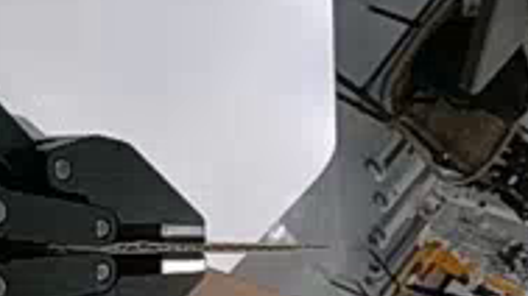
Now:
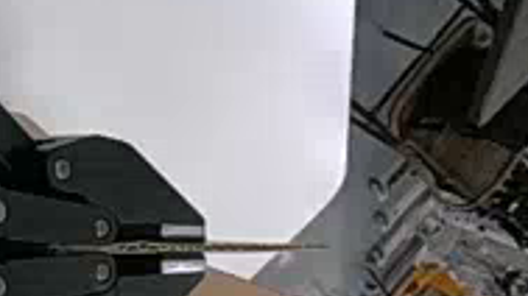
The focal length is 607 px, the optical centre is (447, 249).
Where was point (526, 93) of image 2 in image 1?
[519, 60]
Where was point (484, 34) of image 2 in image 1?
[473, 4]
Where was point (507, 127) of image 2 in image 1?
[501, 92]
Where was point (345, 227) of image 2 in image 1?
[343, 209]
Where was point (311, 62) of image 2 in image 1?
[288, 20]
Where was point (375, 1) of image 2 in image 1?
out of view
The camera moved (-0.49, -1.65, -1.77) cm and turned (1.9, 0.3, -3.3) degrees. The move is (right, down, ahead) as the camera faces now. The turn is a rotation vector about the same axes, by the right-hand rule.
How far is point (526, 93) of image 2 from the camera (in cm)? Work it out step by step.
In image 1: (519, 60)
Lens distortion: small
Corrected for the turn = (519, 60) rotated by (-1.9, -0.3, 3.3) degrees = (525, 86)
Shift in y = 86 - 93 = -7 px, too small to triangulate
Depth by eye: about 198.4 cm
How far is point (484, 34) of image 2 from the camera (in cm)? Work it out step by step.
In image 1: (473, 4)
Lens distortion: small
Corrected for the turn = (473, 4) rotated by (-1.9, -0.3, 3.3) degrees = (483, 29)
Shift in y = 29 - 34 = -5 px, too small to triangulate
Depth by eye: about 203.9 cm
